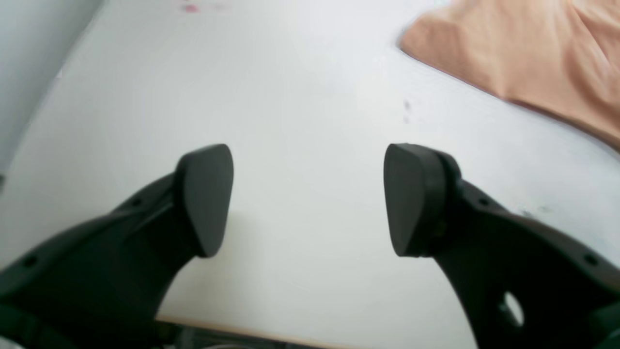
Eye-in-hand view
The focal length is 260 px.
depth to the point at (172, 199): 7.6 cm
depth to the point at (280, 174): 22.9 cm
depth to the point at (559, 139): 19.8 cm
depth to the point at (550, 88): 21.5 cm
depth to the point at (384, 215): 19.7 cm
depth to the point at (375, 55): 26.7 cm
